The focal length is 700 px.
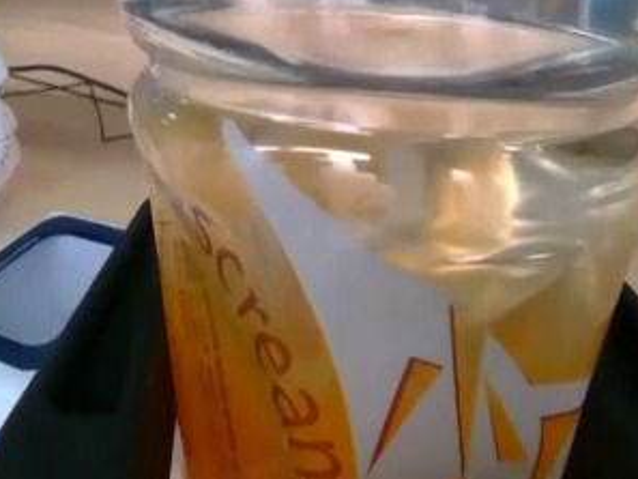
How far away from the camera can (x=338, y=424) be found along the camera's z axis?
80 millimetres

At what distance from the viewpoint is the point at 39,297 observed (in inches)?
12.39

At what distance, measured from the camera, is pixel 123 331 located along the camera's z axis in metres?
0.09

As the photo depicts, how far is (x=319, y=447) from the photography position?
0.08 meters

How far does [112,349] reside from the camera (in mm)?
91

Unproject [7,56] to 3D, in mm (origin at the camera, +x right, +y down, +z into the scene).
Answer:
(-370, -216, 819)

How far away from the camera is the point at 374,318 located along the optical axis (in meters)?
0.07

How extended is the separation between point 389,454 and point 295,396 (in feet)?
0.04

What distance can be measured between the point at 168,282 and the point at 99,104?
2.334ft

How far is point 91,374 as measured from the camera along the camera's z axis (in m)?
0.09

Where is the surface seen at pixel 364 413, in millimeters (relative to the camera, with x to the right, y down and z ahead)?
(5, 19, 79)

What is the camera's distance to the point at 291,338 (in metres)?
0.08

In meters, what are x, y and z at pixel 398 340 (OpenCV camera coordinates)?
(0.008, 0.011, 0.075)

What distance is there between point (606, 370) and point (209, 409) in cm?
5.0

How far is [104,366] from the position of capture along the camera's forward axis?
0.09m
